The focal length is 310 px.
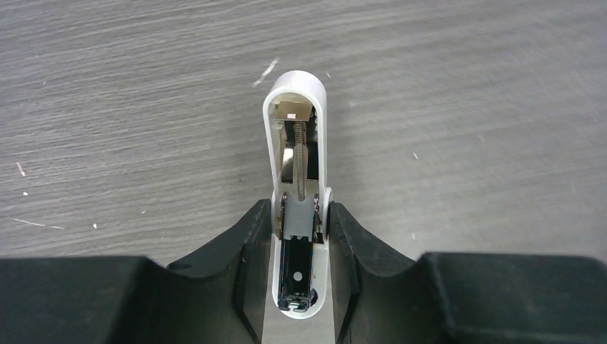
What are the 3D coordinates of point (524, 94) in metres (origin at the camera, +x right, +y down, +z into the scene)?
(0.145, -0.051, 0.200)

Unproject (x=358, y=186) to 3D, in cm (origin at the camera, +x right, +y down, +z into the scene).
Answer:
(3.6, 0.9, 20.5)

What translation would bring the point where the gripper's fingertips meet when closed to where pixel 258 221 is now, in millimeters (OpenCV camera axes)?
(-13, 0, -34)

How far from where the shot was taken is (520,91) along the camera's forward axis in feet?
0.658

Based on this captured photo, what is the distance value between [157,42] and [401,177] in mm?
190

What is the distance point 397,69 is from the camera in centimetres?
20.4

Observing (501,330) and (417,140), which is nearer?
(501,330)

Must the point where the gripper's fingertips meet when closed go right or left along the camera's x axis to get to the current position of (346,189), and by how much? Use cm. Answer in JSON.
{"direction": "right", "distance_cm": 3.2}

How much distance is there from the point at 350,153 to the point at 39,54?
22.9cm

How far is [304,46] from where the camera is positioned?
0.207 meters

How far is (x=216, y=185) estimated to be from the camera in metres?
0.210

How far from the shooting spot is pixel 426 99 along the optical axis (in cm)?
20.3

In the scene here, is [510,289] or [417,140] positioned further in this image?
[417,140]

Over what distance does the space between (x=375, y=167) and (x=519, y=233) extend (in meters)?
0.103

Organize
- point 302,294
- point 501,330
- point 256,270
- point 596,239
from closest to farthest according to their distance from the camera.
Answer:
point 501,330 → point 256,270 → point 302,294 → point 596,239

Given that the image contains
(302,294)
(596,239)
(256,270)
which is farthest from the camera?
(596,239)

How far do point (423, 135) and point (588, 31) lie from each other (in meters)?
0.125

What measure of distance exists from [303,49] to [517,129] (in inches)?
5.91

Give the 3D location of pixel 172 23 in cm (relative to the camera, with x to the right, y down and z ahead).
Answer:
(-9.0, -10.3, 21.2)

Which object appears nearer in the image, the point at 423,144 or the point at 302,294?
the point at 302,294

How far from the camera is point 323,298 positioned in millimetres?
153

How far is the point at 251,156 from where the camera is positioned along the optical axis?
0.209 m

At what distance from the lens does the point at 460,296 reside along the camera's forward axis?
0.032 metres

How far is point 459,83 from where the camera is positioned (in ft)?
0.664

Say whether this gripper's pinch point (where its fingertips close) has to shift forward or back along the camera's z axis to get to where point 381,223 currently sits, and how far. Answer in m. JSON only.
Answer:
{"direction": "forward", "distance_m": 0.055}

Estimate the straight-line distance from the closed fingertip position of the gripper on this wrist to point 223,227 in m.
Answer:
0.081

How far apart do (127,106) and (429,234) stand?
0.223 meters
